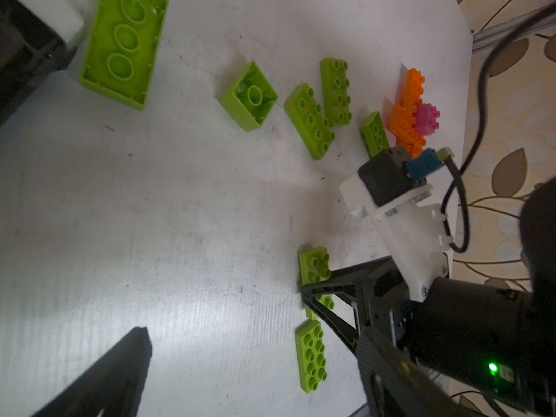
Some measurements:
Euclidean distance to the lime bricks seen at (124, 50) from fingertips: 15.4 cm.
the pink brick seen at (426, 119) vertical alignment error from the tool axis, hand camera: Up 4.5 cm.
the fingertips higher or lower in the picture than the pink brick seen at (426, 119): Lower.
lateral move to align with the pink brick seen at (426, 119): Right 24.2 cm.
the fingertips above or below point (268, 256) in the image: Below.
